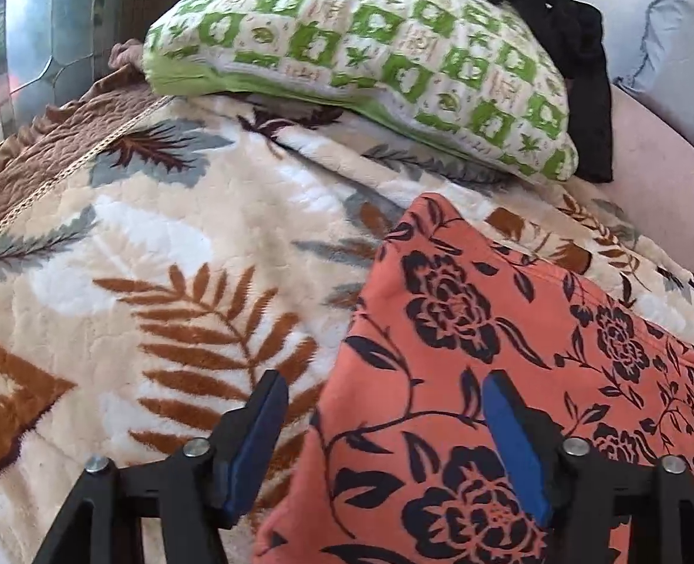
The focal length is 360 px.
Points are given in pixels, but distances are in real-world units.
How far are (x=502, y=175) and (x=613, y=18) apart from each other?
1.711ft

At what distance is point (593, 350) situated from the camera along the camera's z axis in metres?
0.227

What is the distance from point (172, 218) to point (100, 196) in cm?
7.7

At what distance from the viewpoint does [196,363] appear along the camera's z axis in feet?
0.570

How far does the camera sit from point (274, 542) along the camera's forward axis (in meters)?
0.104

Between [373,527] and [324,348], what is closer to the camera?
[373,527]

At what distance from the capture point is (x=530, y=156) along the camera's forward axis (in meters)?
0.320

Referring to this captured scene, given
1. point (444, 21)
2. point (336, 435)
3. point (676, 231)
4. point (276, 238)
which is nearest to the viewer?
point (336, 435)

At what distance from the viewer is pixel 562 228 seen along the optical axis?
366mm

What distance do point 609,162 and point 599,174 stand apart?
1.01 inches

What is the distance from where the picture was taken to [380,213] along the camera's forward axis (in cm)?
29.5

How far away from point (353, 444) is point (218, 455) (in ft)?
0.259

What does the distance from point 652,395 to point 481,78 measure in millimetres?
327

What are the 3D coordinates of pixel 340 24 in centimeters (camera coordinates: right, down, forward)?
(-1.2, -24.0, 27.4)

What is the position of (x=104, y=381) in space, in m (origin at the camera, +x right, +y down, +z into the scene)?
(-0.128, 0.051, 0.151)

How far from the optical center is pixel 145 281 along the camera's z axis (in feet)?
0.658

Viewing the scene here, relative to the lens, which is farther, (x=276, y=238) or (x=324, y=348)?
(x=276, y=238)

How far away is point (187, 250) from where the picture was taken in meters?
0.223

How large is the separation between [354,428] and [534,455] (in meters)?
0.089

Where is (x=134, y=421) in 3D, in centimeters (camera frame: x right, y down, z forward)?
(-10.5, 6.7, 14.3)

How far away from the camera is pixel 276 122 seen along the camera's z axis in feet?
1.049

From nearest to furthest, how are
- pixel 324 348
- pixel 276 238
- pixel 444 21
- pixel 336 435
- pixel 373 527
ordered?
pixel 373 527 → pixel 336 435 → pixel 324 348 → pixel 276 238 → pixel 444 21

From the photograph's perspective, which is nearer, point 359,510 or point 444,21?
point 359,510
